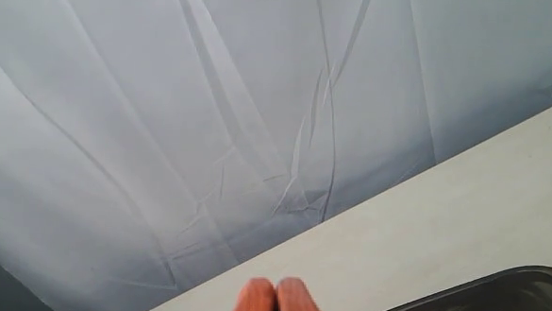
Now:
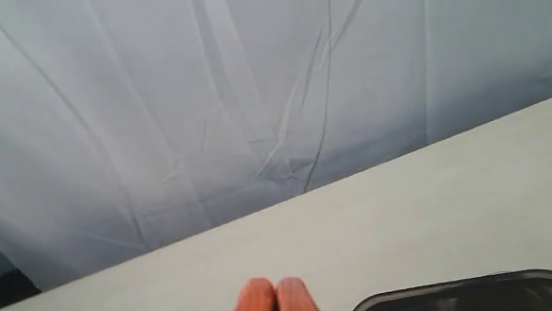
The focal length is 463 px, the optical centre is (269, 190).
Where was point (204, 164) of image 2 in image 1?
[225, 204]
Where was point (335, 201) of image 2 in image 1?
[351, 228]
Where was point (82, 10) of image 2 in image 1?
[104, 83]
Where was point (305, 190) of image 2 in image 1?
[322, 219]
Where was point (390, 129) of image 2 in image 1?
[398, 153]
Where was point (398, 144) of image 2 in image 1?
[408, 166]
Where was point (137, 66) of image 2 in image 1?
[156, 125]
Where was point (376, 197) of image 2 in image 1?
[390, 220]
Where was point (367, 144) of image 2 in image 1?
[378, 169]
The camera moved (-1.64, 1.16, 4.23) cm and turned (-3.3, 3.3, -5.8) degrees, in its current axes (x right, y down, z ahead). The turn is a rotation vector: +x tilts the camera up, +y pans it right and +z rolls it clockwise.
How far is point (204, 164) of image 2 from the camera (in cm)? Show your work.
Same point in image 1: (225, 204)
Lens distortion: small
Corrected for the turn = (225, 204) rotated by (3.3, -3.3, 5.8) degrees = (198, 171)
Shift in y = 171 - 164 = 7 px, too small to triangulate
Depth ≈ 72.5 cm
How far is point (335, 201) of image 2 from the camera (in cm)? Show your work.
Same point in image 1: (351, 228)
Lens distortion: small
Corrected for the turn = (351, 228) rotated by (3.3, -3.3, 5.8) degrees = (321, 208)
Shift in x = 321 - 335 = -14 px
Pixels from centre = 321 - 269 = 52 px
Depth = (focal length * move right - pixels from centre * move ahead) / shift = (463 * (-1.64) - 52 * 4.23) / (-14) = (-759.32 - 219.96) / (-14) = -979.28 / (-14) = 69.9 cm
